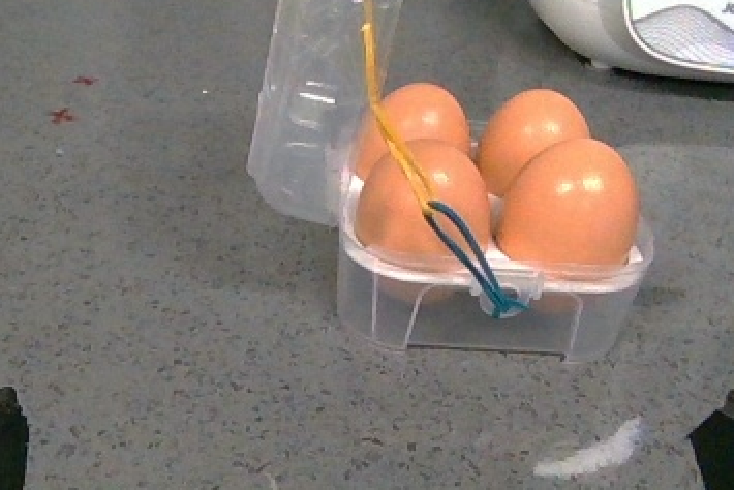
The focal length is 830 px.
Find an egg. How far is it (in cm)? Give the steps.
Pixel: (569, 203)
Edge pixels: (503, 202), (639, 202)
Size in pixels = 639 - 503 = 136 px
Physical size ≈ 4.1 cm
Depth = focal length · physical size / size in pixels = 830 · 4.1 / 136 = 25.0 cm
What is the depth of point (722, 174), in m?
0.39
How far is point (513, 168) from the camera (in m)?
0.29
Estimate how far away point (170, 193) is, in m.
0.35
